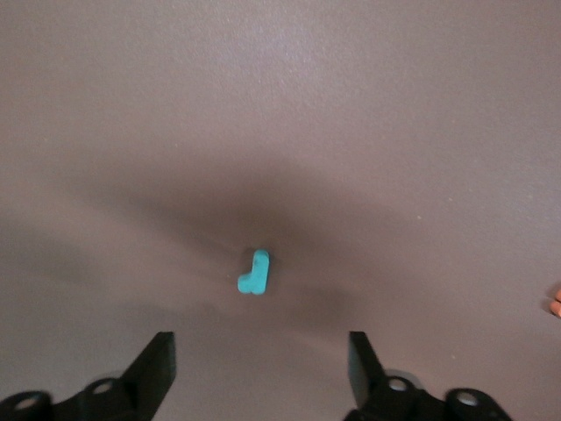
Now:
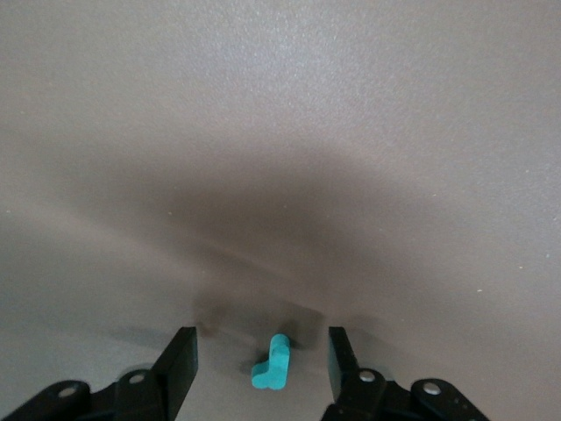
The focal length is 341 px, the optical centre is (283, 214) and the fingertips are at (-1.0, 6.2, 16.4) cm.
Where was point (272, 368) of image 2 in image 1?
[255, 275]
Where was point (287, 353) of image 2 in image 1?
[267, 263]
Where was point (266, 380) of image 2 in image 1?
[249, 285]
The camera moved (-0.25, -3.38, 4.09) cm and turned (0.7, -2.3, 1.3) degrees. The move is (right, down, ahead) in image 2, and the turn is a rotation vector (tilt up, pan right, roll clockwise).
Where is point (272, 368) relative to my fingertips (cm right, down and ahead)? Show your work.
Same point in image 1: (255, 275)
Lens distortion: small
Without the rotation = (255, 275) rotated by (-0.7, 2.3, -1.3) degrees = (270, 280)
Disparity in y = 280 - 368 = -88 px
Pixels from centre = 280 - 214 = 66 px
Depth = (focal length * move down - pixels from centre * move ahead) / disparity = (341 * (-3.38) - 66 * 4.09) / (-88) = (-1152.58 - 269.94) / (-88) = -1422.52 / (-88) = 16.2 cm
Right of the camera = (x - centre x) * depth / focal length = (272 - 283) * 16.2 / 341 = -0.5 cm
Down from the camera = (y - centre y) * depth / focal length = (368 - 214) * 16.2 / 341 = 7.3 cm
Offset = (right, down, depth) - fingertips = (-0.5, 7.3, 16.2) - (-1.0, 6.2, 16.4) = (0.5, 1.1, -0.2) cm
Would closing now pinch that exact spot? maybe
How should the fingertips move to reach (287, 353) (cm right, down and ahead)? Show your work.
Same point in image 1: (267, 263)
Lens distortion: small
Without the rotation = (267, 263) rotated by (-0.7, 2.3, -1.3) degrees = (282, 267)
Disparity in y = 267 - 353 = -86 px
Pixels from centre = 267 - 214 = 53 px
Depth = (focal length * move down - pixels from centre * move ahead) / disparity = (341 * (-3.38) - 53 * 4.09) / (-86) = (-1152.58 - 216.77) / (-86) = -1369.35 / (-86) = 15.9 cm
Right of the camera = (x - centre x) * depth / focal length = (287 - 283) * 15.9 / 341 = 0.2 cm
Down from the camera = (y - centre y) * depth / focal length = (353 - 214) * 15.9 / 341 = 6.5 cm
Offset = (right, down, depth) - fingertips = (0.2, 6.5, 15.9) - (-1.0, 6.2, 16.4) = (1.2, 0.3, -0.5) cm
Would closing now pinch that exact spot? yes
